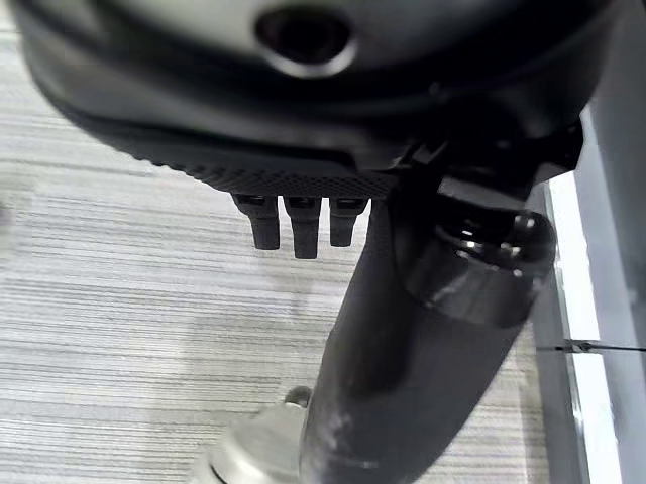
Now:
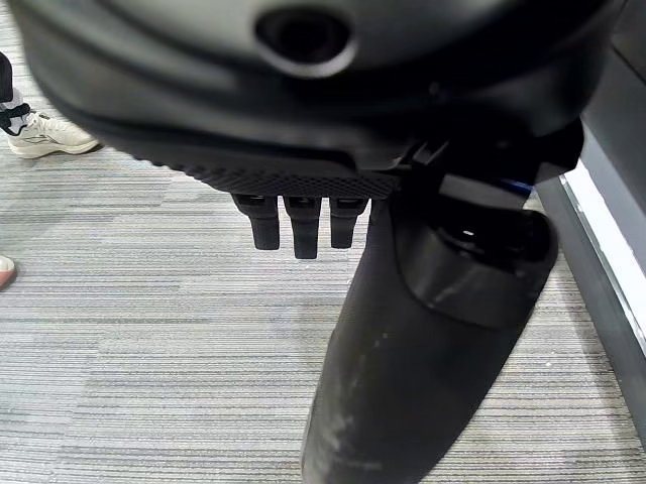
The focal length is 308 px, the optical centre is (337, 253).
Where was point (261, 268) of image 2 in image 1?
hidden
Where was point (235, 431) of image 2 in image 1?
[185, 274]
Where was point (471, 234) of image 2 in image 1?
on the gripper
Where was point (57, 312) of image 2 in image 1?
out of view
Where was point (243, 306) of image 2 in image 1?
hidden
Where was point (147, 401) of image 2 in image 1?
[94, 243]
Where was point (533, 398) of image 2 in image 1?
hidden
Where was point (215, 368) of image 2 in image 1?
[163, 219]
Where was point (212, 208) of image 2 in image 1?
hidden
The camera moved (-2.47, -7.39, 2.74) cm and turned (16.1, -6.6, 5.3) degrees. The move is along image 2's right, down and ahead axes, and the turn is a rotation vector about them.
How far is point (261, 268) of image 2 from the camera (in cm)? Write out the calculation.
In image 1: hidden, so can't triangulate
Estimated depth ≈ 62.0 cm
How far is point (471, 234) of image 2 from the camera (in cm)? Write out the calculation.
In image 1: it moves with the camera, so can't triangulate
Estimated depth ≈ 5.6 cm
